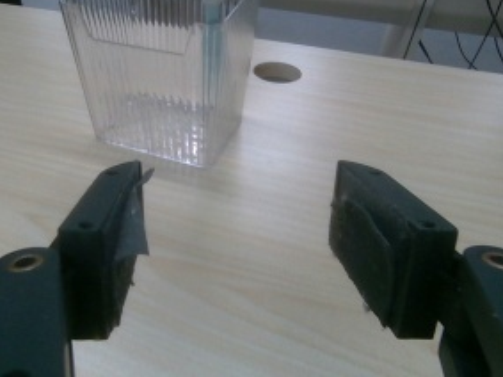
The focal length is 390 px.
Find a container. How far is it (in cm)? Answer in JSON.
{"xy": [164, 84], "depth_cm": 24.2}
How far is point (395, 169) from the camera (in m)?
0.28
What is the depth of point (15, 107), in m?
0.34
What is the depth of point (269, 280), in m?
0.21
